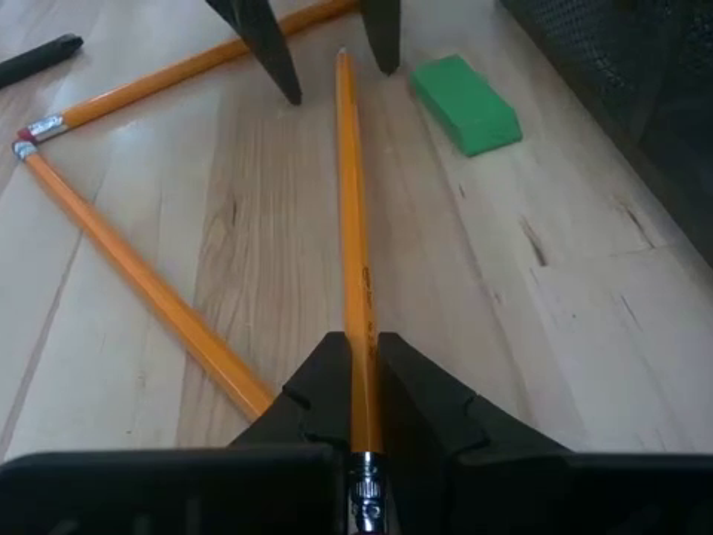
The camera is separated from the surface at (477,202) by 13 cm.
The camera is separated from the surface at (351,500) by 8 cm.
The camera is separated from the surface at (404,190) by 14 cm.
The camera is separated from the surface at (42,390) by 11 cm.
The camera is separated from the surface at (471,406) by 7 cm.
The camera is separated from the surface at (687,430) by 9 cm.
